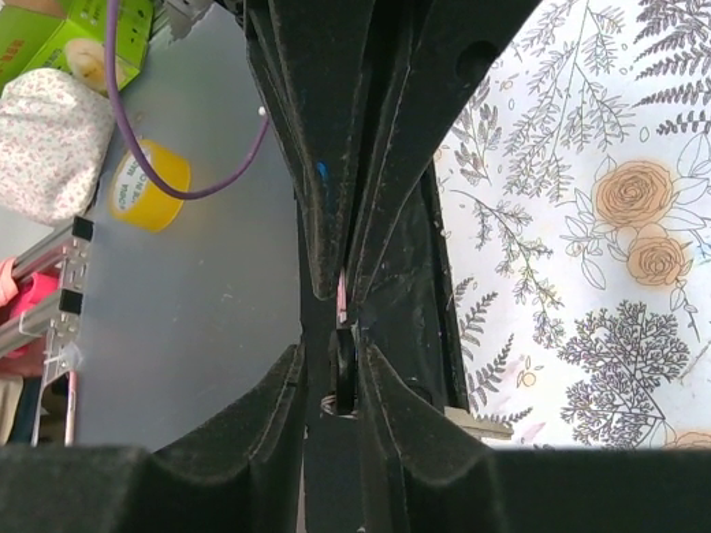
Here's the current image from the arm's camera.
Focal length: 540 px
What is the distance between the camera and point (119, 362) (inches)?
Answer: About 22.7 inches.
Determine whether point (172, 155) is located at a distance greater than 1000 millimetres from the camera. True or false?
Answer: False.
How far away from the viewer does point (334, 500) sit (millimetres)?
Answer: About 350 millimetres.
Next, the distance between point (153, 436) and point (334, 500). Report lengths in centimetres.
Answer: About 23.2 centimetres.
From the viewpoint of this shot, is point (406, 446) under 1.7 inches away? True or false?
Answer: False.
